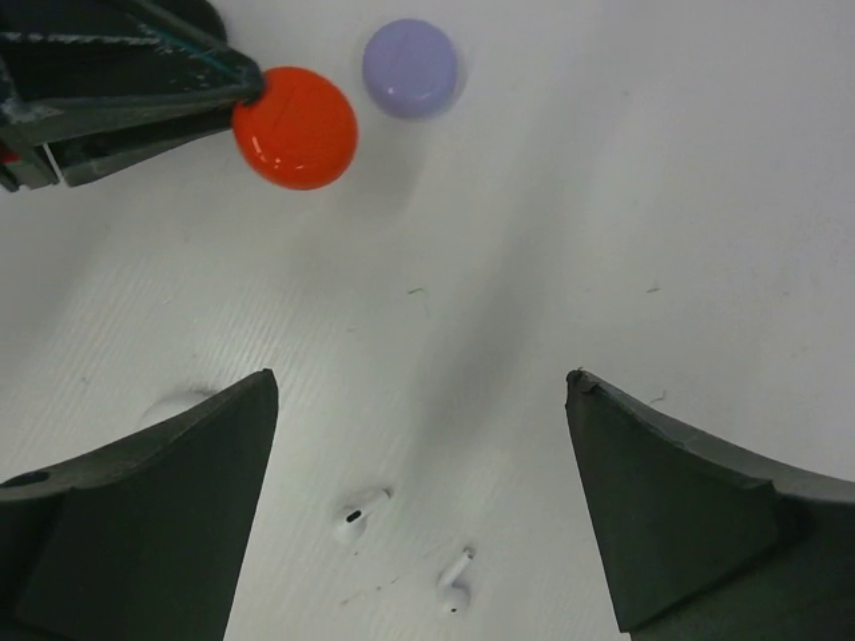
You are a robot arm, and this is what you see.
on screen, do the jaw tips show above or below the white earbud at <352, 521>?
Above.
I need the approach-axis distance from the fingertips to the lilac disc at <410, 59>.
18.5 centimetres.
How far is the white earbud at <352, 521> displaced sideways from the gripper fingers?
Left: 3.5 centimetres.
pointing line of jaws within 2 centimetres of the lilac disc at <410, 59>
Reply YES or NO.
YES.
